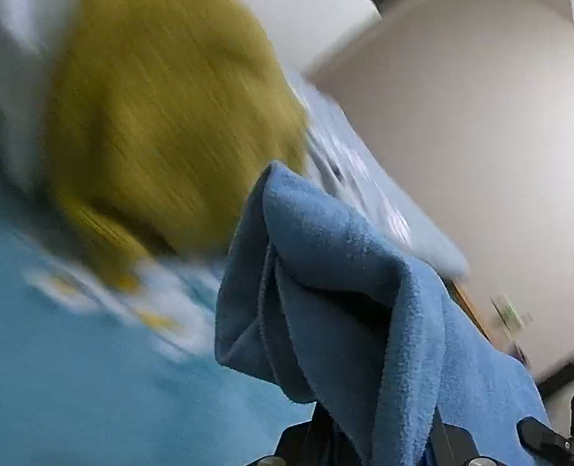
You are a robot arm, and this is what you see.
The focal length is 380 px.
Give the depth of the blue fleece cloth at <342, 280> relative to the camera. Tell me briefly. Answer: Looks like 10 centimetres.
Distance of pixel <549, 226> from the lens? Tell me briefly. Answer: It's 191 centimetres away.
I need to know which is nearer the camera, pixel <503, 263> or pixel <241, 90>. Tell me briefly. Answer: Closer: pixel <241, 90>
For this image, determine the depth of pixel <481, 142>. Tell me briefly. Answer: Pixel <481, 142> sits about 233 centimetres away.
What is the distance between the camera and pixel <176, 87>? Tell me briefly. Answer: The depth is 28 centimetres.
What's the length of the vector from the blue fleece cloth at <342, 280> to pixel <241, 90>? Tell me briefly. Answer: Approximately 28 centimetres.
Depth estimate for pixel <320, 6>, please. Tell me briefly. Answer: Around 159 centimetres.
